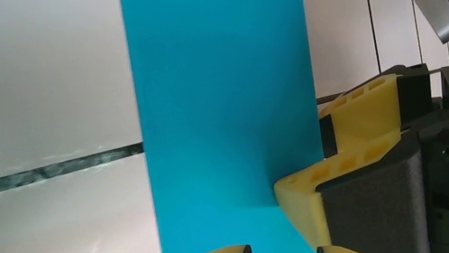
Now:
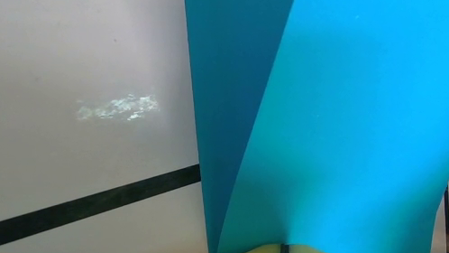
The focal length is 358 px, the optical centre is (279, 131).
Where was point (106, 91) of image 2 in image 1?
[89, 99]
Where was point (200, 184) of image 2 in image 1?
[146, 153]
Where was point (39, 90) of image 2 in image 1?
[54, 98]
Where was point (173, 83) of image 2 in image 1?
[126, 94]
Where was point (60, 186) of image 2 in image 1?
[67, 151]
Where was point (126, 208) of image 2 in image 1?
[103, 165]
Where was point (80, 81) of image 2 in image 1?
[75, 93]
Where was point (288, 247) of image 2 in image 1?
on the gripper
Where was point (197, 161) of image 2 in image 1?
[144, 139]
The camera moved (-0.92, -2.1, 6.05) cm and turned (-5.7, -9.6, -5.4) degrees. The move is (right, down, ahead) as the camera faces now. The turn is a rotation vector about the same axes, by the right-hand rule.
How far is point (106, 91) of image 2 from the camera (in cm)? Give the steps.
Match in image 1: (89, 99)
Lens distortion: small
With the camera's turn undone = (89, 99) rotated by (5.7, 9.6, 5.4) degrees = (163, 52)
Parallax in x = 163 - 106 = 57 px
Pixels from centre = 163 - 279 = -116 px
Depth = (focal length · move right - pixels from centre · move ahead) / parallax = (358 · (-0.92) - (-116) · 6.05) / 57 = (-329.36 - (-701.8)) / 57 = 372.44 / 57 = 6.5 cm
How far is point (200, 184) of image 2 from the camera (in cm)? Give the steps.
Match in image 1: (146, 153)
Lens distortion: small
With the camera's turn undone = (146, 153) rotated by (5.7, 9.6, 5.4) degrees = (211, 108)
Parallax in y = 108 - 184 = -76 px
Pixels from centre = 108 - 131 = -23 px
Depth = (focal length · move down - pixels from centre · move ahead) / parallax = (358 · (-2.1) - (-23) · 6.05) / (-76) = (-751.8 - (-139.15)) / (-76) = -612.65 / (-76) = 8.1 cm
